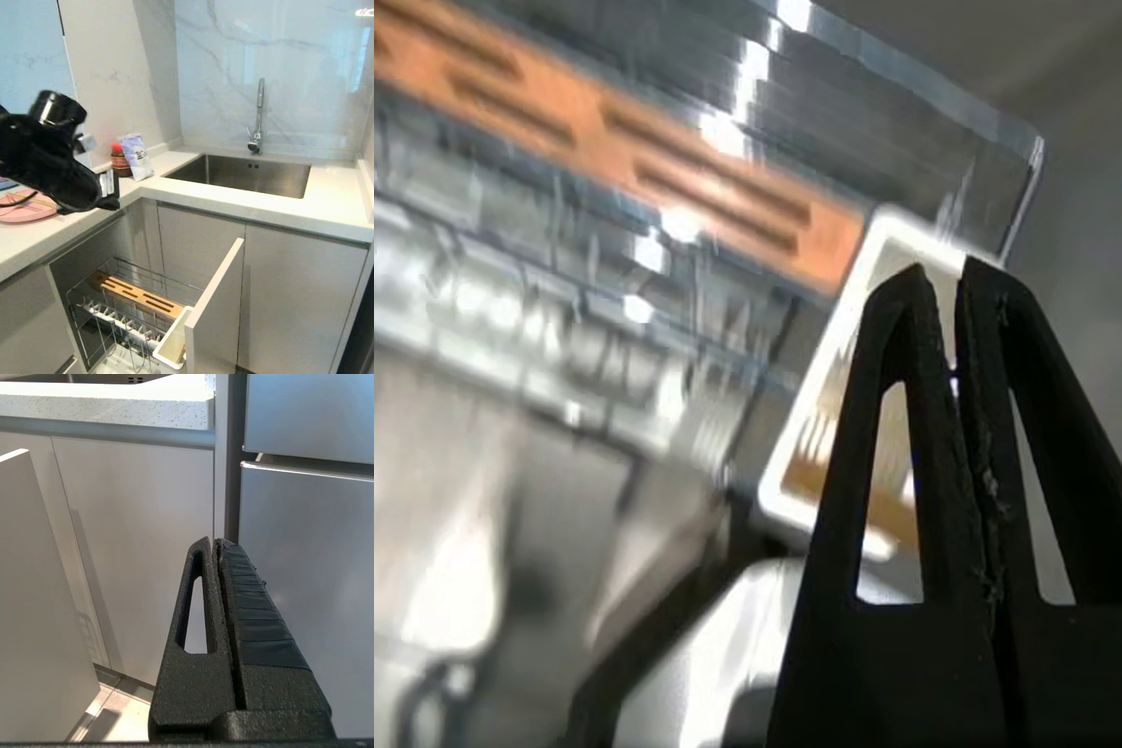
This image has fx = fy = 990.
Q1. Guess how far the strip near x=560, y=114 is from the lens.
A1. 19.2 inches.

Q2. Please tell me the depth of the surface at x=376, y=5 as seen from the camera.
A2. 19.2 inches.

Q3. How far away does the surface at x=848, y=280 sit from the point where this was shot?
A3. 19.6 inches.

Q4. Please estimate how far the strip near x=560, y=114 lies from the surface at x=376, y=5.
A4. 3.9 inches.

Q5. What's the z-distance of the surface at x=1092, y=151 from the camera?
A5. 20.3 inches.

